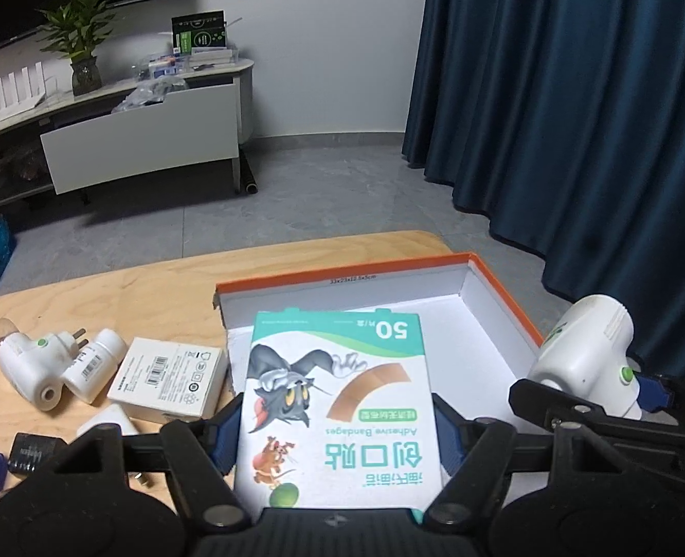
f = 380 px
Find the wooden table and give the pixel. (133, 291)
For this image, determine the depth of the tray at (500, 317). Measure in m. Its depth is about 0.306 m.
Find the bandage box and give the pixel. (340, 415)
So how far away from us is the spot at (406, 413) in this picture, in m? Around 0.111 m.
